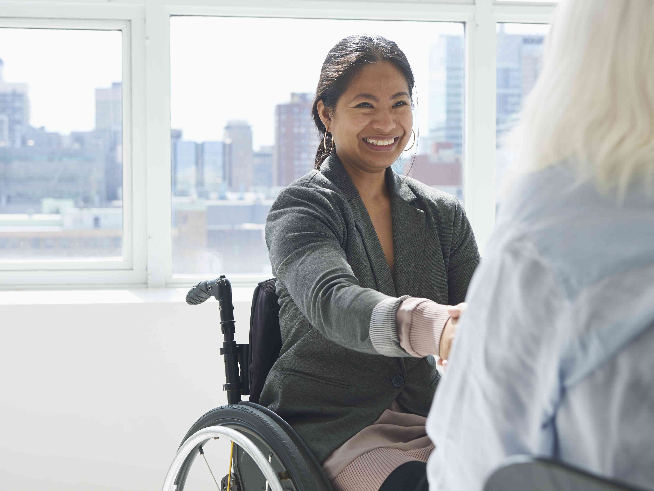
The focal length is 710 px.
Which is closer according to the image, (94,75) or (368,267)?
(368,267)

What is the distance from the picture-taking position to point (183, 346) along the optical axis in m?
2.14

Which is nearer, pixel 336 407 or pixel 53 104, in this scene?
pixel 336 407

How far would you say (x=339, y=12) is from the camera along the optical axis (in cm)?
231

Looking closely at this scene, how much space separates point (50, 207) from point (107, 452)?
786 millimetres

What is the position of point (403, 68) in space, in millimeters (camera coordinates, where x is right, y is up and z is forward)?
(154, 357, 1443)

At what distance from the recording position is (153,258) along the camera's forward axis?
2.30 metres

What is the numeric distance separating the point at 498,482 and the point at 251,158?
1.90 meters

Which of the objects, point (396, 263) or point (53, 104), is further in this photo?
point (53, 104)

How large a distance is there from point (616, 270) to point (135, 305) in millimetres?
1738

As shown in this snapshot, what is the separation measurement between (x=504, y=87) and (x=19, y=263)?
1715mm

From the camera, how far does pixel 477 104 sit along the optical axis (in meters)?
2.38

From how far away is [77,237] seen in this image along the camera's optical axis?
232 cm

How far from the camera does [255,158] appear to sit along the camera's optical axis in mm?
2345

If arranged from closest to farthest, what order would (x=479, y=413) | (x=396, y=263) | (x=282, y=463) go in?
1. (x=479, y=413)
2. (x=282, y=463)
3. (x=396, y=263)

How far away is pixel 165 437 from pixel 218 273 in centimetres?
55

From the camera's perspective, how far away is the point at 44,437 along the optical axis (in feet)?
6.93

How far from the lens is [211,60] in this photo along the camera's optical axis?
7.59ft

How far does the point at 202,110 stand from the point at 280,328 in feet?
3.77

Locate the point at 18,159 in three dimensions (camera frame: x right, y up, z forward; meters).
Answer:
(-0.97, 0.27, 2.27)

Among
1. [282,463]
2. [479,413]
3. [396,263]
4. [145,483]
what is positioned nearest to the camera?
[479,413]

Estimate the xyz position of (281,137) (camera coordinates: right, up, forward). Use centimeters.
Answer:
(-15, 35, 235)

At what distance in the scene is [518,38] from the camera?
2.44 metres
